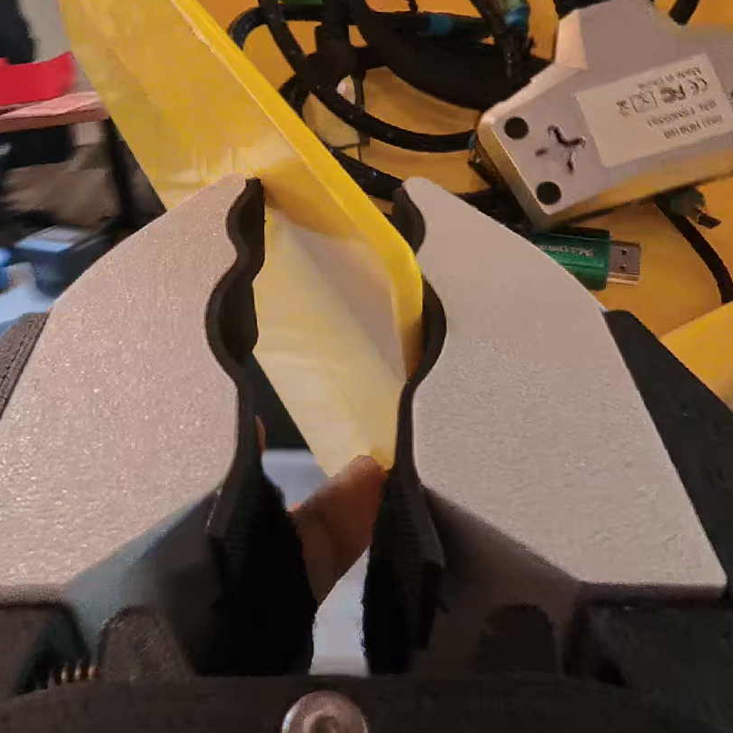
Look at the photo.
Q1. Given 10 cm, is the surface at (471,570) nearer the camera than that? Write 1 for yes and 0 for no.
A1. 1

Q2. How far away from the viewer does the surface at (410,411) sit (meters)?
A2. 0.082 m.

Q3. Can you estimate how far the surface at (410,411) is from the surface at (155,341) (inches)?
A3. 1.3 in.

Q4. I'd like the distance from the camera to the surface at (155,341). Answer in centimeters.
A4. 8.9 cm.

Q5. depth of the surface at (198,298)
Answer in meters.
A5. 0.094 m.

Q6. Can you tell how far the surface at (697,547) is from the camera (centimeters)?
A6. 7.1 cm.

